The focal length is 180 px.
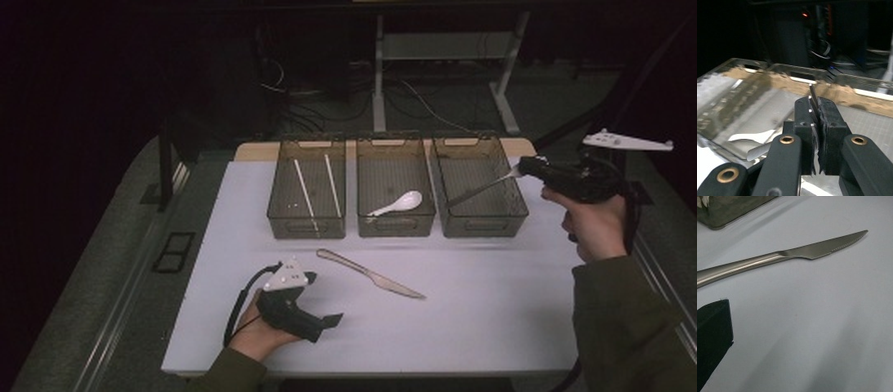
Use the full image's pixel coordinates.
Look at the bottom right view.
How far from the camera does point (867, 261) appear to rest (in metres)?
0.198

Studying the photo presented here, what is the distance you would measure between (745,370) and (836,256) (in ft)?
0.474

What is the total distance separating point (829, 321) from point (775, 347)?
4.9cm

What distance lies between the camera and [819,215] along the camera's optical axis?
0.249m

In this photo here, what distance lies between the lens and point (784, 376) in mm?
118

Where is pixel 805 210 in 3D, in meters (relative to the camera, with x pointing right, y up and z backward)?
(0.015, 0.120, -0.252)

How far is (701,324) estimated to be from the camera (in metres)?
0.066

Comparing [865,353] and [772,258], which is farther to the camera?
[772,258]

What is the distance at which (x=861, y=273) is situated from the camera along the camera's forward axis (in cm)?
18.5

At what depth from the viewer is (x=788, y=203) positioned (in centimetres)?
25.9

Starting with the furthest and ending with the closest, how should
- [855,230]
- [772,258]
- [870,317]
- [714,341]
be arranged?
[855,230] → [772,258] → [870,317] → [714,341]

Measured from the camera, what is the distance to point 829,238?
0.218 meters

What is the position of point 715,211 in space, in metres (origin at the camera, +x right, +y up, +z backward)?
(-0.084, 0.088, -0.189)

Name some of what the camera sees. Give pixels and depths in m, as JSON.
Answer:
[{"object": "steel knife", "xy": [751, 264], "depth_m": 0.172}]

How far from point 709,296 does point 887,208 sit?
29.9 centimetres

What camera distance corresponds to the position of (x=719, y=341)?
7.8 centimetres

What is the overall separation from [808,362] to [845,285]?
85mm

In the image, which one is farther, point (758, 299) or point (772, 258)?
point (772, 258)
